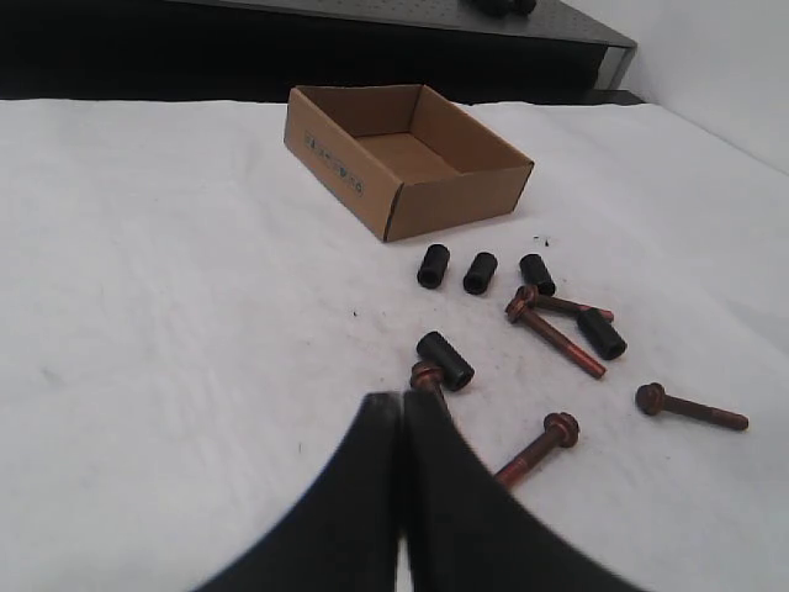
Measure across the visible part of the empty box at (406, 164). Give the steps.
True span ≈ 18.8 cm
Endpoints: (296, 87), (483, 219)
Apparent span = √((483 - 296)² + (219 - 87)²) = 229 px
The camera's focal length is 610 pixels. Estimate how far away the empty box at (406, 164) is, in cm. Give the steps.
Depth = focal length · true span / apparent span = 610 · 18.8 / 229 = 50.1 cm
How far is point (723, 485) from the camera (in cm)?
33.7
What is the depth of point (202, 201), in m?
0.426
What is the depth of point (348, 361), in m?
0.339
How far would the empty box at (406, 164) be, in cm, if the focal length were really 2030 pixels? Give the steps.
Depth = focal length · true span / apparent span = 2030 · 18.8 / 229 = 166.7 cm
